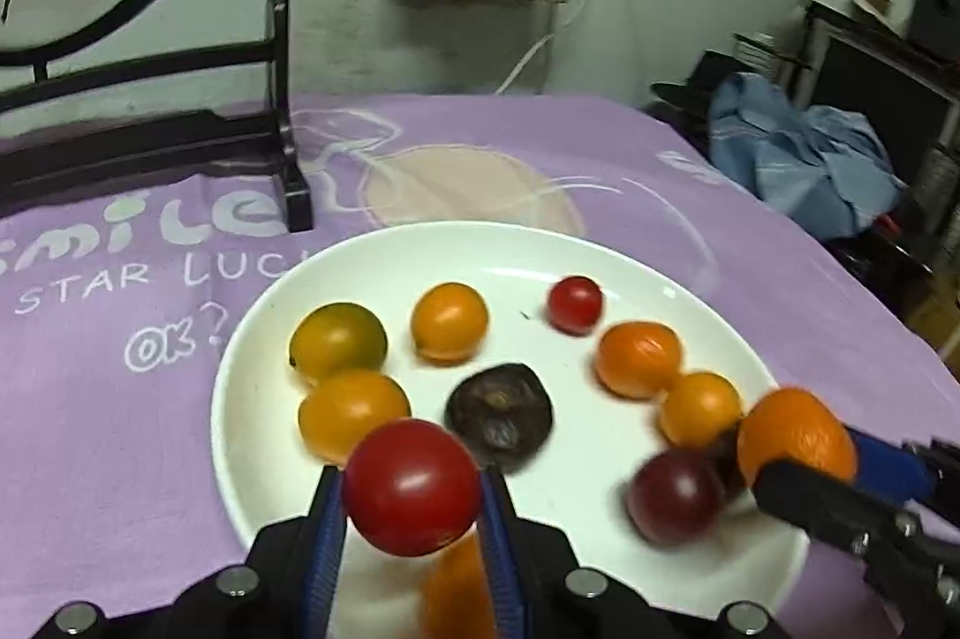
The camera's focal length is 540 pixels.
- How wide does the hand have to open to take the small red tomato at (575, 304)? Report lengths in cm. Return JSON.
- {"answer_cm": 3}
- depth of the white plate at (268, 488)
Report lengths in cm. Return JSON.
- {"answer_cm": 18}
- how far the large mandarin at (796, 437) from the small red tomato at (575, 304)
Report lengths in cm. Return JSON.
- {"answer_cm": 15}
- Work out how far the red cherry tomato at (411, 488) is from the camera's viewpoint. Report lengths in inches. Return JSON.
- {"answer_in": 4}
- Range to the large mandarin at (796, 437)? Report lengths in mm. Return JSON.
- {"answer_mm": 133}
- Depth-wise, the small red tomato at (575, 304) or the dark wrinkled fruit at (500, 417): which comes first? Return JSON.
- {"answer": "dark wrinkled fruit"}
